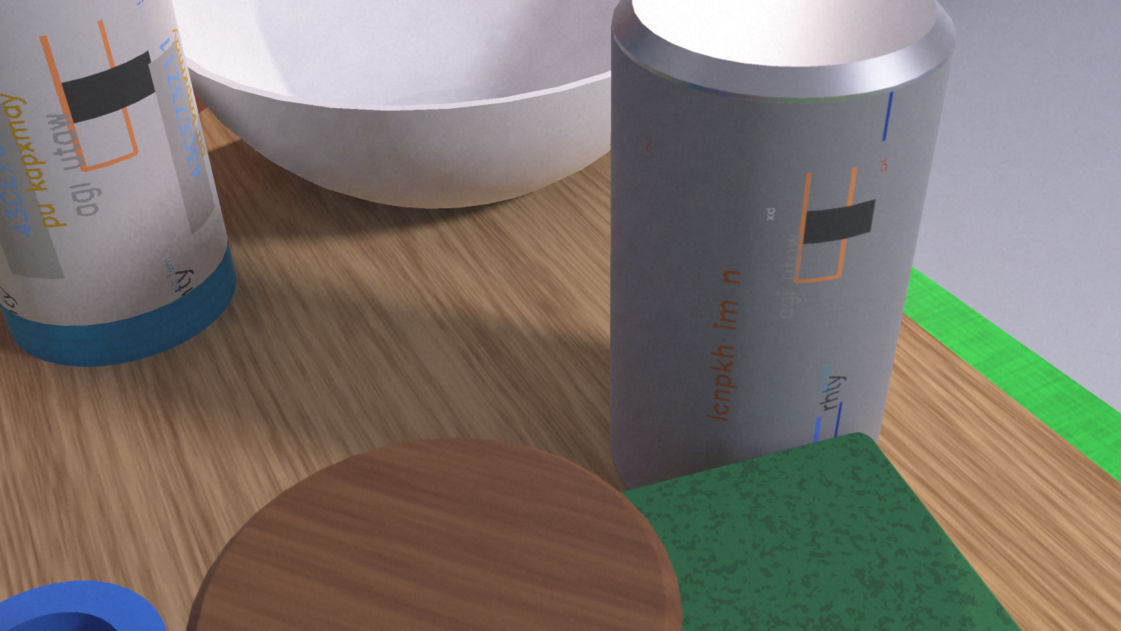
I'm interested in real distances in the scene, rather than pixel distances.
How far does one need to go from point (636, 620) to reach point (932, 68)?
0.124 m

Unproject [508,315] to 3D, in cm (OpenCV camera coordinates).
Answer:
(-1.6, 0.0, 35.1)

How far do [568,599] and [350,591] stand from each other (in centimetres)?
2.6

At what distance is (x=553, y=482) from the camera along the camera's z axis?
0.506 feet

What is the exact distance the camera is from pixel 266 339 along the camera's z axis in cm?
34.4

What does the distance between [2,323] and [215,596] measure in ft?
0.819

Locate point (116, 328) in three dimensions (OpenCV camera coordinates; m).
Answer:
(-0.125, 0.004, 0.330)

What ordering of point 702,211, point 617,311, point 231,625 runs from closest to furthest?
point 231,625
point 702,211
point 617,311

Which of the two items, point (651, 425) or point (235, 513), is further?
point (235, 513)

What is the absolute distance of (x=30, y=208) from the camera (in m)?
0.304

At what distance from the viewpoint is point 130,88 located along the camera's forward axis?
29.8 centimetres

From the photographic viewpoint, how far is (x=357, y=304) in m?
0.357

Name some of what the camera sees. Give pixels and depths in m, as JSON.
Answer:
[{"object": "can", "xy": [762, 219], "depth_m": 0.219}]

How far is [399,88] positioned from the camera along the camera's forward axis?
1.508 ft

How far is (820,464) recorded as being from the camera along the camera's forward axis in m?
0.248

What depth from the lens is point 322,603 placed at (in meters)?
0.139

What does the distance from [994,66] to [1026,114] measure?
0.168 m
